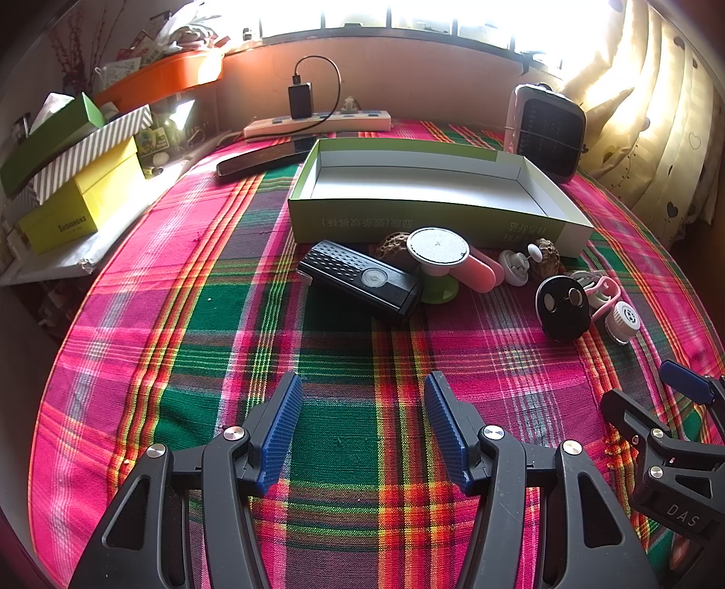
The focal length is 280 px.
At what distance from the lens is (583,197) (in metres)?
0.292

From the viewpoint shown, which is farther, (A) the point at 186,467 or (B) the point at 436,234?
(B) the point at 436,234

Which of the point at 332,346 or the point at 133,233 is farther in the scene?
the point at 133,233

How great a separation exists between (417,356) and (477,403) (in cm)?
3.8

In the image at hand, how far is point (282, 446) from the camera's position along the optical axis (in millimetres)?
85

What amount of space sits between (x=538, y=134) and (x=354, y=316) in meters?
0.344

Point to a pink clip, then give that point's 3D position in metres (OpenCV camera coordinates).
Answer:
(602, 290), at (0.177, -0.013, 0.149)

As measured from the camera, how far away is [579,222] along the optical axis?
7.10 inches

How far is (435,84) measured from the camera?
44.0cm

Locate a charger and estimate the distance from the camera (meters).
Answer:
(301, 101), 0.370 meters

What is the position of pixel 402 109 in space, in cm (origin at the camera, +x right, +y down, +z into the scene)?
(8.6, -42.9, 48.9)

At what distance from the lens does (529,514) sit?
82mm

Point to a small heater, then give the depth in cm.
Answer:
(546, 132), 25.0 cm

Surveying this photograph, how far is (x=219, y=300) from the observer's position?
0.526 feet

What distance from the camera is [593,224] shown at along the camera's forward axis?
9.43 inches

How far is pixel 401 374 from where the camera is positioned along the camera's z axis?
13.0cm

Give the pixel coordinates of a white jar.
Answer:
[625, 319]

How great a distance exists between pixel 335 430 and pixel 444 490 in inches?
2.12

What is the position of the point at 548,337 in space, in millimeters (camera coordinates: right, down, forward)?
(112, 18, 141)

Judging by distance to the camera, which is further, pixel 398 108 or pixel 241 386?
pixel 398 108

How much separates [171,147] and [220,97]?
0.611 ft

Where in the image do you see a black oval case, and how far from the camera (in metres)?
(562, 308), 0.135 metres
